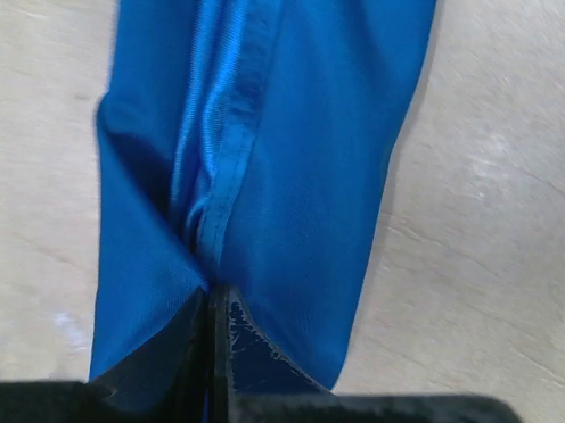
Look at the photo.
Is the spot at <545, 388> nearer to the point the photo was taken from than the spot at <292, 221>? no
What's the camera's distance to the spot at <5, 74> (inches)? Number only. 6.0
Estimate, in the real 3D scene, the distance from the spot at <292, 221> to the spot at <134, 321>. (Unit: inches) Number only. 2.4
